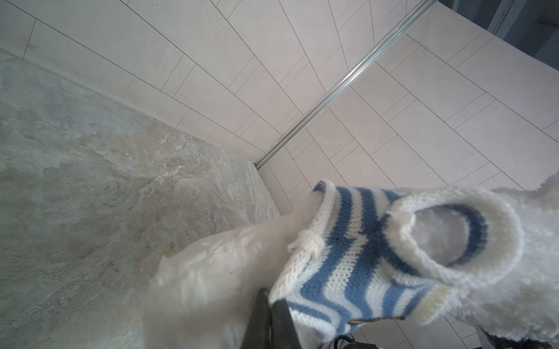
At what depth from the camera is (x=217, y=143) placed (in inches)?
32.10

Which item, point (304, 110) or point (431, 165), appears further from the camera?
point (304, 110)

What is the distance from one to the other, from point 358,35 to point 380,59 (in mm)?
162

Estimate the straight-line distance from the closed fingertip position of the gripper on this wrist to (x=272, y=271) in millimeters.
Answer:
12

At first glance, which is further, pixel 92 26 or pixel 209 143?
pixel 209 143

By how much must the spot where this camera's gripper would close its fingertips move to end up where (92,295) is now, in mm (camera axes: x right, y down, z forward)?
(-232, 84, 161)

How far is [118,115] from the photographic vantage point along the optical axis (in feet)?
1.575

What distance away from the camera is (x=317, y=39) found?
66.4 centimetres

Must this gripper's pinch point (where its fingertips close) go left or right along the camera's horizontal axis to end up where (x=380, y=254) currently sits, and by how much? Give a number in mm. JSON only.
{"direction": "right", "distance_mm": 49}

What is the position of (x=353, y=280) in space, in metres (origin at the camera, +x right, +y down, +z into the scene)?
(0.037, 0.039, 0.086)

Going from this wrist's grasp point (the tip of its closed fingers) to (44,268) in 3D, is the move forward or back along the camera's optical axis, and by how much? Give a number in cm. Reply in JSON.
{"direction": "forward", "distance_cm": 14.3}

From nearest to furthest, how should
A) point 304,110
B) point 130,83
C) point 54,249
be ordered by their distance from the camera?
point 54,249 → point 130,83 → point 304,110

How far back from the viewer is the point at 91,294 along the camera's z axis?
0.255m

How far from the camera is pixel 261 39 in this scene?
1.913 feet

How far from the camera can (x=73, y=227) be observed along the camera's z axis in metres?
0.283

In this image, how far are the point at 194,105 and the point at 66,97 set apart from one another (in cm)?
30.5

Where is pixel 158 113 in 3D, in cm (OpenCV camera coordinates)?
(-34.6, -21.1, 60.7)

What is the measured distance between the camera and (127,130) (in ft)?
1.555

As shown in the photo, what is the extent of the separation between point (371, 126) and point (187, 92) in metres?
0.703

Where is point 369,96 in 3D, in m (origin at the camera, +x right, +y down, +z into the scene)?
(0.419, -0.352, 0.820)

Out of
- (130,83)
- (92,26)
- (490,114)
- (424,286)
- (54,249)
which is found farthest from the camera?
(490,114)

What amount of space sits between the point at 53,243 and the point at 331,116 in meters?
0.926

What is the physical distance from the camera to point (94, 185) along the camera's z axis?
33.9 centimetres

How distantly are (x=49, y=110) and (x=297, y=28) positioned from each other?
0.639m

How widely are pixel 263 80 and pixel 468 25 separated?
73.7cm

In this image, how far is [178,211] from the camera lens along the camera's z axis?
44.7 cm

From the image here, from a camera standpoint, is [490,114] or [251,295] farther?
[490,114]
